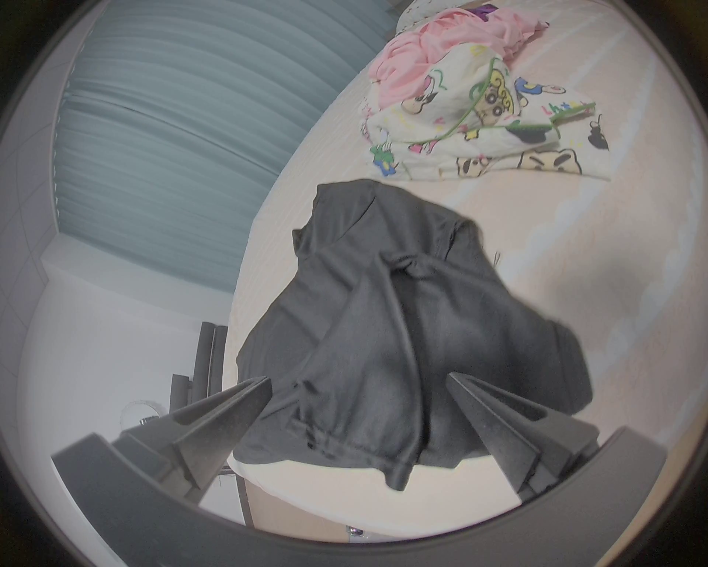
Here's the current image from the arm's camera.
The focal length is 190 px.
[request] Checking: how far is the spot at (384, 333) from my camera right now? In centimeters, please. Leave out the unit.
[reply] 14.7
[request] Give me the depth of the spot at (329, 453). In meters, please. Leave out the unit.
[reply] 0.138
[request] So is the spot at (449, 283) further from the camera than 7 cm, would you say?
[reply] Yes.
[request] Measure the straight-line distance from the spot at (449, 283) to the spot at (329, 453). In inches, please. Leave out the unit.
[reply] 7.1
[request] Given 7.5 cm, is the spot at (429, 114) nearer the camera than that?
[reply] No.
